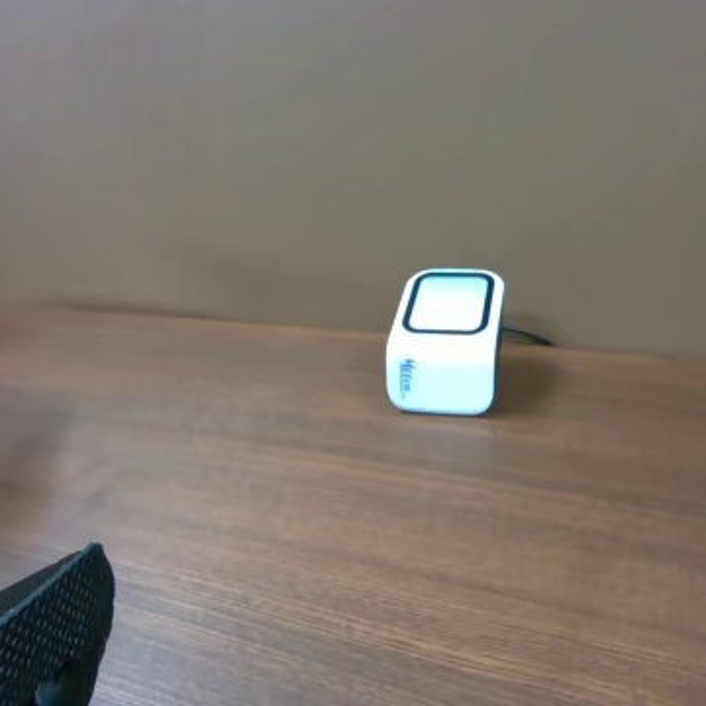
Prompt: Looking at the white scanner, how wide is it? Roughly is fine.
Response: 90 millimeters

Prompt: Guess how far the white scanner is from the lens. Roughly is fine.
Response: 525 millimeters

